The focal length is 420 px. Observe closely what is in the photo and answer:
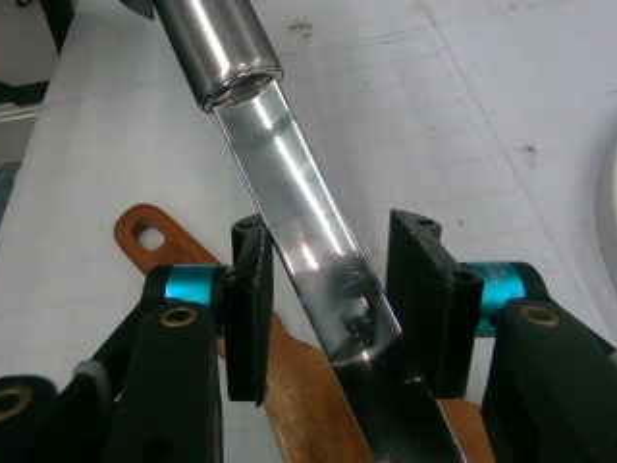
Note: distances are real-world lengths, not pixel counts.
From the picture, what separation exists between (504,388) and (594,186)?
0.488 feet

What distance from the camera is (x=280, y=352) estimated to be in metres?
0.15

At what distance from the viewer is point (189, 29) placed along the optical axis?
84 mm

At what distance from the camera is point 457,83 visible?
22.0 centimetres

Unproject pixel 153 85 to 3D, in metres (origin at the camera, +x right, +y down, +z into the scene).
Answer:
(-0.095, -0.089, 0.252)

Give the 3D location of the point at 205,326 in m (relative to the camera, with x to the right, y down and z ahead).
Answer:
(-0.016, 0.015, 0.064)

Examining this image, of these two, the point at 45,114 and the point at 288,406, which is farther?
the point at 45,114

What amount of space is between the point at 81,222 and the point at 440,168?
0.17 meters

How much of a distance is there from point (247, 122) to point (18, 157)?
1462 mm

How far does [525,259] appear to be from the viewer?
0.16 metres

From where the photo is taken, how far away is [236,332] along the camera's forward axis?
7.3cm

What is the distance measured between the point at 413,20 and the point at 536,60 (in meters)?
0.07

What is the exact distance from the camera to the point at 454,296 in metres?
0.07

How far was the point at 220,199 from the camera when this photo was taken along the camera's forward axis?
19.7 cm

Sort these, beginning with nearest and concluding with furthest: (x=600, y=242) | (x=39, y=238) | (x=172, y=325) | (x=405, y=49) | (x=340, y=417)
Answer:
1. (x=172, y=325)
2. (x=340, y=417)
3. (x=600, y=242)
4. (x=39, y=238)
5. (x=405, y=49)

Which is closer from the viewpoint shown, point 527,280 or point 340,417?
point 527,280

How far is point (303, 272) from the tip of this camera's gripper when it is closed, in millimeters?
24

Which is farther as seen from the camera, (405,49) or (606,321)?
(405,49)

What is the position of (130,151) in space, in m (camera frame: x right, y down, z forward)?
(-0.097, -0.044, 0.223)

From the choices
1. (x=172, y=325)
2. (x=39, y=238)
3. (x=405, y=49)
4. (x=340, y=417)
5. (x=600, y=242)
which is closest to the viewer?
(x=172, y=325)

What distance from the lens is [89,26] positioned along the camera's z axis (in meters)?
0.30

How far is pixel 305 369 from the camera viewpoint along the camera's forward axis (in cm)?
14.3

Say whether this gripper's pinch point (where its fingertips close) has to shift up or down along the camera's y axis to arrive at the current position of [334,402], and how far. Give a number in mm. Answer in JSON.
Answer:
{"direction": "down", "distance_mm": 49}

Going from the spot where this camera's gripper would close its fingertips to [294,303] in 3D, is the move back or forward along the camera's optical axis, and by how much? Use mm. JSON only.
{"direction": "forward", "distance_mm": 51}

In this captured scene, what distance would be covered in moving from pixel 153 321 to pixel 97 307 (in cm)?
12.8

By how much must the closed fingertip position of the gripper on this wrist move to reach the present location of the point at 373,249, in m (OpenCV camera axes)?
(0.022, 0.001, 0.060)

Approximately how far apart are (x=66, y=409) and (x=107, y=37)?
31.0 cm
